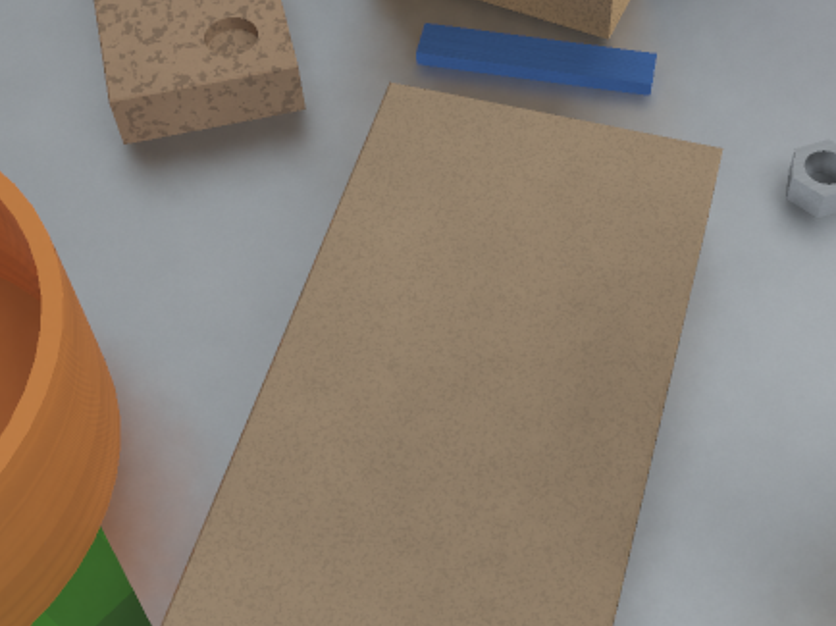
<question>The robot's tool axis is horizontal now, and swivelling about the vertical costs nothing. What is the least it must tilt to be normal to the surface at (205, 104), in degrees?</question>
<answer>about 0 deg</answer>
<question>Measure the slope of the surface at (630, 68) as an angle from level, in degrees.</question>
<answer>about 0 deg</answer>
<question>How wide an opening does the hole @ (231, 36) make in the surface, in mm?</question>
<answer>about 14 mm</answer>
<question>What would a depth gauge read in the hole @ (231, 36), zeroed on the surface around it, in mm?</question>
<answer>about 4 mm</answer>
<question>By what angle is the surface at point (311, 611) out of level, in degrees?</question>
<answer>about 0 deg</answer>
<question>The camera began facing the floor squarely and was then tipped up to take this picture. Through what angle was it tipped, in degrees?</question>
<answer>about 35 deg</answer>
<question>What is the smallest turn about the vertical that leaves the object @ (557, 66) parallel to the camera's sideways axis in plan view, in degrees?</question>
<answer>about 12 deg</answer>
